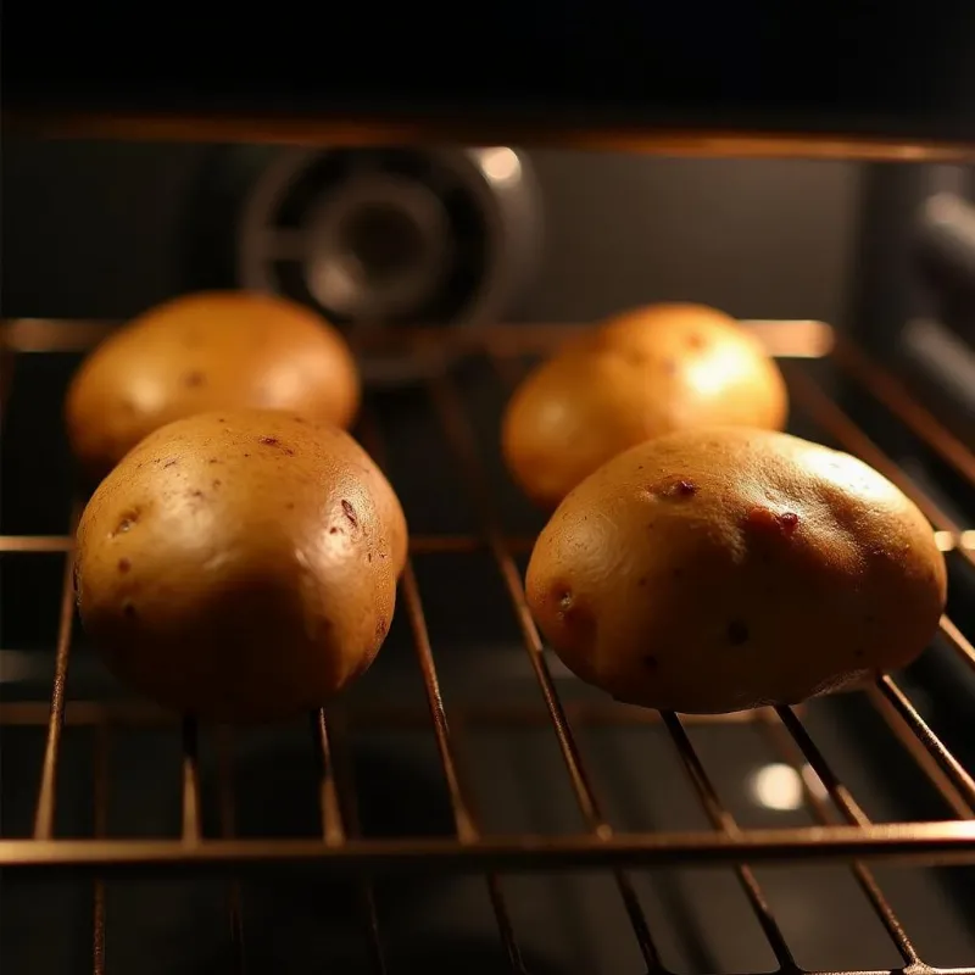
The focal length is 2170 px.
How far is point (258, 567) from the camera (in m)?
0.527
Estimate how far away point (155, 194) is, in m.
0.720
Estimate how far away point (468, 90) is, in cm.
52.7
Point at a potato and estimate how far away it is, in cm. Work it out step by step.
Location: (735, 574)
Edges: (530, 578), (943, 567)
Apparent span = sqrt((943 - 530)^2 + (578 - 567)^2) = 413 px
Actual span ≈ 10.5 cm
Depth = focal length * actual span / apparent span = 2170 * 10.5 / 413 = 55.2 cm
